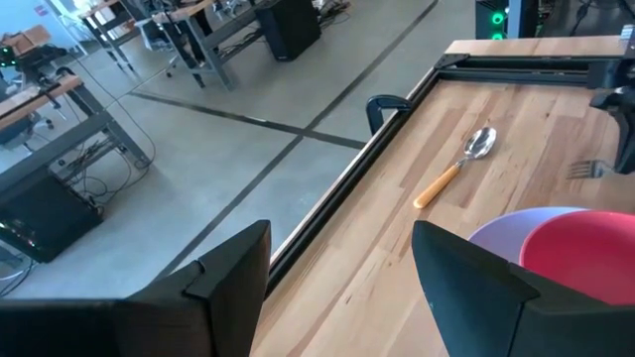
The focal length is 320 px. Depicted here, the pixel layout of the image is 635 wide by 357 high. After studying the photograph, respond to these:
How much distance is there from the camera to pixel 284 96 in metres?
2.926

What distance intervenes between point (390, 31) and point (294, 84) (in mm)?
1137

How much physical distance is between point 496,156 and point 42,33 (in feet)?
11.986

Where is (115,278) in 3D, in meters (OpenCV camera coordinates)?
(-1.241, 0.588, 1.931)

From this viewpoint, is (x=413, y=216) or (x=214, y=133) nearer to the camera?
(x=413, y=216)

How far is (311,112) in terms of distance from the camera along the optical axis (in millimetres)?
2567

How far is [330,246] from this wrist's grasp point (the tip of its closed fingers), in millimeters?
396

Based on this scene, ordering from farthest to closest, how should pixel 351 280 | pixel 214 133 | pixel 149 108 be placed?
pixel 149 108 > pixel 214 133 > pixel 351 280

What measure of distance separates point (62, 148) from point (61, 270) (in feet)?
2.971

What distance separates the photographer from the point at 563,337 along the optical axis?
50 mm

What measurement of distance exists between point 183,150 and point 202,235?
117.8 cm

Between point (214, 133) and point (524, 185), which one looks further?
point (214, 133)

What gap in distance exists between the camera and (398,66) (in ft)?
8.721

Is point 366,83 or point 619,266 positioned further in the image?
point 366,83

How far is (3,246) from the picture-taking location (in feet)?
7.438

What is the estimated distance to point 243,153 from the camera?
8.082ft

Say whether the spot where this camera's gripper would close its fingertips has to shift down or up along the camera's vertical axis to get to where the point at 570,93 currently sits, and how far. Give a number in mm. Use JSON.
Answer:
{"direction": "up", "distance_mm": 175}

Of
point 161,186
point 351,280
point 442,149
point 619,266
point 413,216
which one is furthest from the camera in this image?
point 161,186

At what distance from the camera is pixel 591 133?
490 millimetres

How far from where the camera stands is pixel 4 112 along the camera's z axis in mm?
2009

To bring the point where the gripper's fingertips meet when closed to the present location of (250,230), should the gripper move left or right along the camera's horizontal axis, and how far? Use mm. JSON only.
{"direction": "left", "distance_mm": 31}

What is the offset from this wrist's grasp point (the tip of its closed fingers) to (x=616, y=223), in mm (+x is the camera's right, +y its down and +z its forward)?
(284, 23, 205)

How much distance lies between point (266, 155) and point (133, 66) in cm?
356.4

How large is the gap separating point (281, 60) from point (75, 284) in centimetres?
273.9

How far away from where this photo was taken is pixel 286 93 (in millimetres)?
2960

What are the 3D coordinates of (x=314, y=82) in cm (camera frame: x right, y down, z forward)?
(-5.5, -90.1, 293.4)

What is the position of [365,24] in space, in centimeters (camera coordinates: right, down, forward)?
(51.0, -176.0, 357.9)
